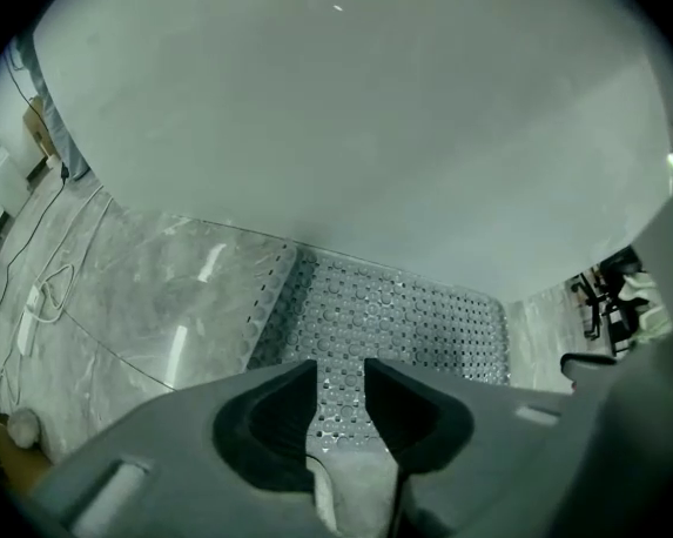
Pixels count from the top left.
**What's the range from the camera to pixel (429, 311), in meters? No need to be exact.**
0.35 meters

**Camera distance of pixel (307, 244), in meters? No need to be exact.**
0.37 meters

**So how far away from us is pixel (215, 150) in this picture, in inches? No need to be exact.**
8 inches

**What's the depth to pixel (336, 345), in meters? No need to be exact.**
0.29 meters

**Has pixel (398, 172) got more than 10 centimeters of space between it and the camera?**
Yep

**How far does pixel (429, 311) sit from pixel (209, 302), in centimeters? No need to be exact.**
44 centimeters

